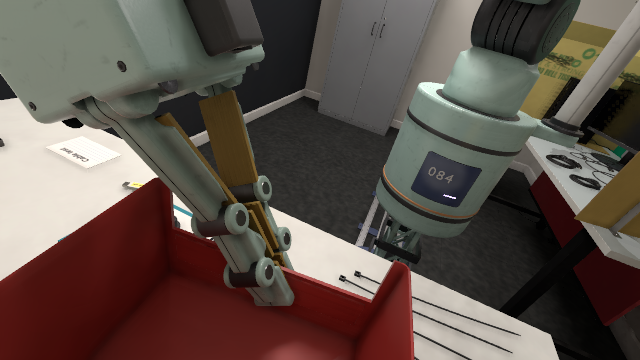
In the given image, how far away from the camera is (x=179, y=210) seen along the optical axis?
48.6cm

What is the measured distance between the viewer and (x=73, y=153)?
60.6cm

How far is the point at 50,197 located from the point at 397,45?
300.2 cm

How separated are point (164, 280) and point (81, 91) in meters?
0.19

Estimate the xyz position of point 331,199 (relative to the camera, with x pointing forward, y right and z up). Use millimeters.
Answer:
(2029, 85, -144)

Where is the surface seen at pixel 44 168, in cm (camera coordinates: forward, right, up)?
(55.3, -55.6, 2.3)

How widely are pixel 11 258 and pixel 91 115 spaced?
1.476ft

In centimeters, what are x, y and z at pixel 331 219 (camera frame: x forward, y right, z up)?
(184.5, 7.7, -26.6)

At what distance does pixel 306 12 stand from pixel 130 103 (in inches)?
136.62

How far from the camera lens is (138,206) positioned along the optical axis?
0.643ft

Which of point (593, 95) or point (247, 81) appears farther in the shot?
point (247, 81)

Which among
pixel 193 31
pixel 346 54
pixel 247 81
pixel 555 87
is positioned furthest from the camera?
pixel 346 54

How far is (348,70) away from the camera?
3.10m

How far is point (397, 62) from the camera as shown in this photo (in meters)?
2.88

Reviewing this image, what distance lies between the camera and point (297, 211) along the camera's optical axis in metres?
1.84

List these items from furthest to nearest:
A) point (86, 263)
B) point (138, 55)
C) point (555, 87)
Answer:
1. point (555, 87)
2. point (86, 263)
3. point (138, 55)

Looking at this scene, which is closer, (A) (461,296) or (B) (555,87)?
(A) (461,296)

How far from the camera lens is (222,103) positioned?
0.20 meters

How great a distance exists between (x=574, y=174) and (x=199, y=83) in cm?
176.9

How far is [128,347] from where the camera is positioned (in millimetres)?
205

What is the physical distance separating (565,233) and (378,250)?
4.368 feet

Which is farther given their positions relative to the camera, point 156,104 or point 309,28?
point 309,28

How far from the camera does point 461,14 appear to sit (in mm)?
2869
